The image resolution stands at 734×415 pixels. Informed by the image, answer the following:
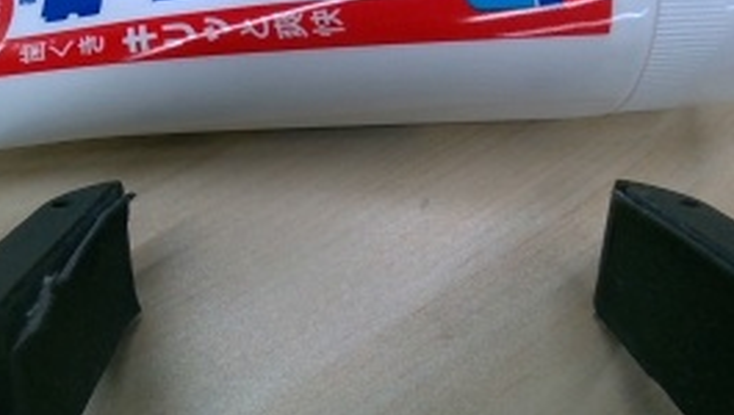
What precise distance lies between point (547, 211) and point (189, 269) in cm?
6.7

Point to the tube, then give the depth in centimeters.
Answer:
[317, 12], 9.5 centimeters

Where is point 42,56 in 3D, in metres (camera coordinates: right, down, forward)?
(-0.056, -0.026, 0.097)

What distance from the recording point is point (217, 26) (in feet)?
0.312

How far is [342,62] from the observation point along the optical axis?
0.096 m

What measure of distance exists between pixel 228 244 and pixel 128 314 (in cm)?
2.1

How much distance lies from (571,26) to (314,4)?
0.041 m

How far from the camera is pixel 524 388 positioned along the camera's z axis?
103mm

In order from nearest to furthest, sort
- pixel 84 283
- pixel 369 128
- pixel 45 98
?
pixel 84 283
pixel 45 98
pixel 369 128

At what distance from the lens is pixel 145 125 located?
102 mm

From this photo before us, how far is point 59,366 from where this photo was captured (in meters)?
0.067

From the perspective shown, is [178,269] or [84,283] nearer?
[84,283]

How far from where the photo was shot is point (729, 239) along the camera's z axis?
0.075 metres

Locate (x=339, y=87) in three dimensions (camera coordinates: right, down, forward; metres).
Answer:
(-0.005, -0.020, 0.099)

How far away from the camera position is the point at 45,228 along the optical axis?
0.234 feet

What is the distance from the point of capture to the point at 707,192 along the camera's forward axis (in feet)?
0.404

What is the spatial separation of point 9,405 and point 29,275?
0.013 metres

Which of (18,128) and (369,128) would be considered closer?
(18,128)
